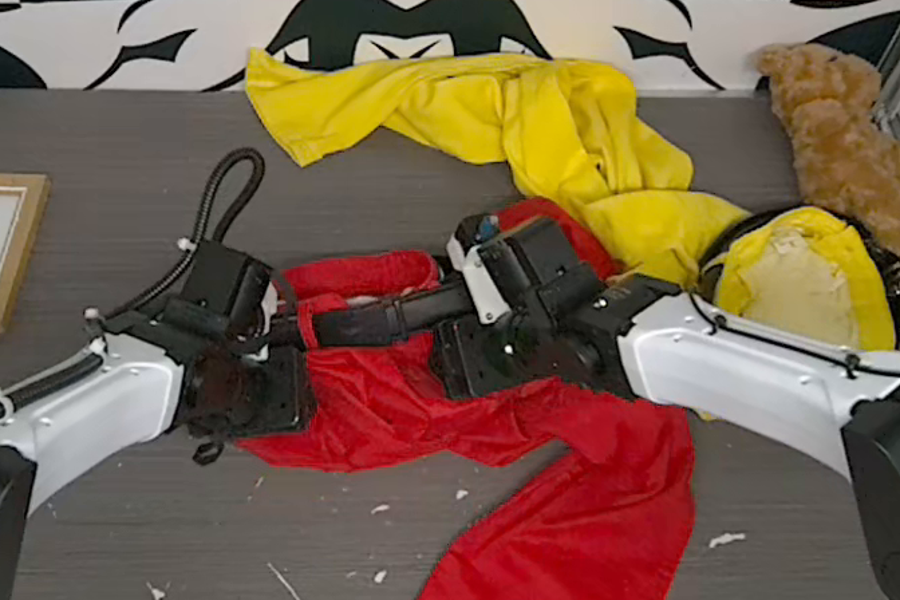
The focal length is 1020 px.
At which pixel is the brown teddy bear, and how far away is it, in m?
(848, 157), 1.069 m
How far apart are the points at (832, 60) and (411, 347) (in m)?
0.619
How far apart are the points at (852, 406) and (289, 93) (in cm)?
80.8
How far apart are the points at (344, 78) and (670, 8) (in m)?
0.388
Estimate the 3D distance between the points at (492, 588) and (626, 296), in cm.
31.8
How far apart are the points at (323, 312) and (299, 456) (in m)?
0.137
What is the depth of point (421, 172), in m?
1.168
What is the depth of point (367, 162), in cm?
115.8
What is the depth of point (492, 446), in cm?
91.1
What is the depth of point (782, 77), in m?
1.164
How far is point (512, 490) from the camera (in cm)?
91.1
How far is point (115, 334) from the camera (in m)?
0.674
